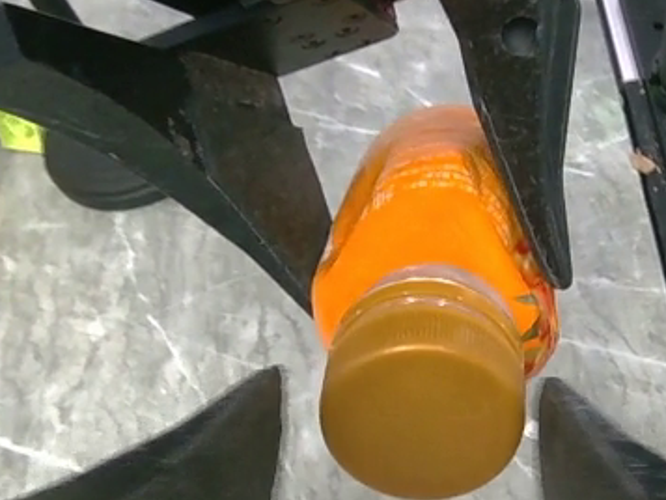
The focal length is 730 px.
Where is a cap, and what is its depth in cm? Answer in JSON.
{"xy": [424, 387], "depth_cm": 13.2}
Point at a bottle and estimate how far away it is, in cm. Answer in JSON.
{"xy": [435, 316], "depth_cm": 13.3}
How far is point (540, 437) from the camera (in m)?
0.145
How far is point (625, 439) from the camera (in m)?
0.108
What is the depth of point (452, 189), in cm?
16.2
